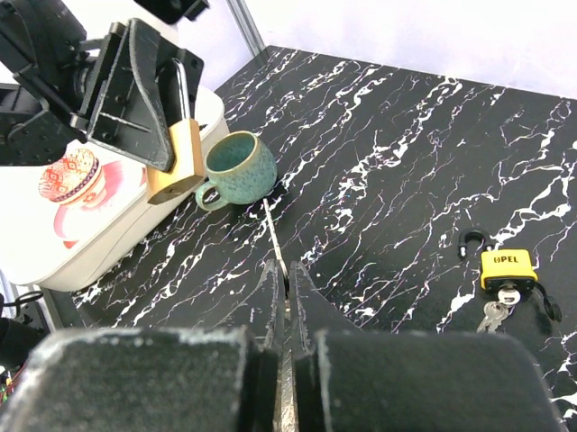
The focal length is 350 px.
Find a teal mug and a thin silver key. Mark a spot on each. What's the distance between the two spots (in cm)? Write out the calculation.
Teal mug: at (251, 166), depth ≈ 52.3 cm
Thin silver key: at (496, 310), depth ≈ 36.3 cm
Offset in the image plane ≈ 32.3 cm
Depth offset = 52.3 - 36.3 = 16.0 cm
Distance = sqrt(offset in the image plane^2 + depth offset^2) = sqrt(32.3^2 + 16.0^2) = 36.0 cm
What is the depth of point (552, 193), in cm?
41.6
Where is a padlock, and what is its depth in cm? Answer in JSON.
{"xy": [169, 184], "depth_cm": 24.3}
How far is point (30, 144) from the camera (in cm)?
32.8
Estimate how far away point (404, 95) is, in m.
0.61
